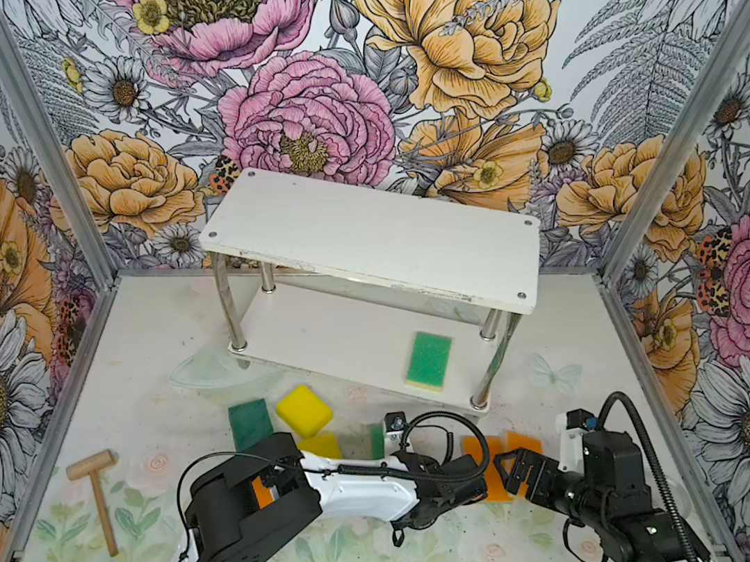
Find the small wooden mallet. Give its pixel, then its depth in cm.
(78, 467), 91.0 cm
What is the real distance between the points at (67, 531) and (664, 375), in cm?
116.6
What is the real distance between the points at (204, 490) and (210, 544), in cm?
5.2
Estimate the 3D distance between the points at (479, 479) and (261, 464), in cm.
34.0
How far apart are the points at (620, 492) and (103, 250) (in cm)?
112.2
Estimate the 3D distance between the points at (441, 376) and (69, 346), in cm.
77.7
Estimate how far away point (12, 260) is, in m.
0.93
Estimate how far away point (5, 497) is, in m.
0.90
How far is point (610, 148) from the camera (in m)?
1.05
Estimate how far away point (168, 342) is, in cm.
112.3
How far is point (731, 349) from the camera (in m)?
0.91
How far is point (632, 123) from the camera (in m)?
1.01
